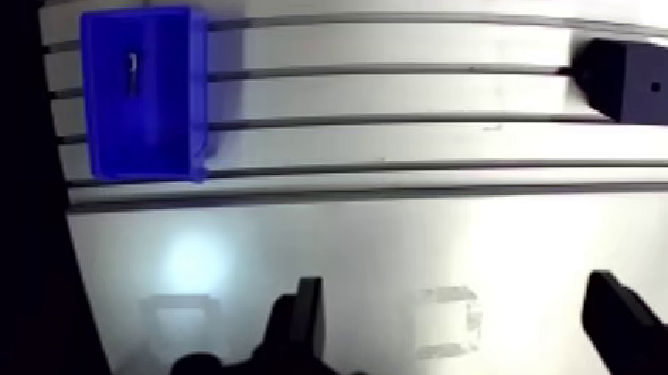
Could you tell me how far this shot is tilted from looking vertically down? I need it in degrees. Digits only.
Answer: 18
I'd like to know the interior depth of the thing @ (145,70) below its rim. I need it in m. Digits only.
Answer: 0.076
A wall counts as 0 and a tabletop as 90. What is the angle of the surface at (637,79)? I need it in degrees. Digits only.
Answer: 88
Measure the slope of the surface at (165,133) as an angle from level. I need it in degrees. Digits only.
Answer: 4
